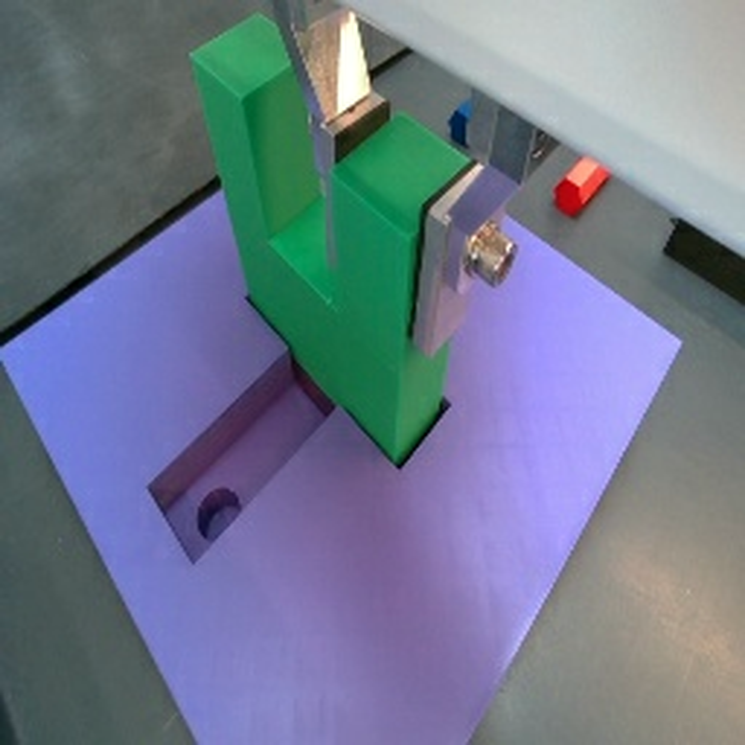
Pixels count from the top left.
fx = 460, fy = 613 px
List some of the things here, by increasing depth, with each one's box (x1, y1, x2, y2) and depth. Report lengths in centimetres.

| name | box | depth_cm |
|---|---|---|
| purple square board | [3, 195, 678, 745] | 16.1 |
| red block | [553, 157, 608, 215] | 32.3 |
| blue block | [448, 99, 471, 146] | 37.3 |

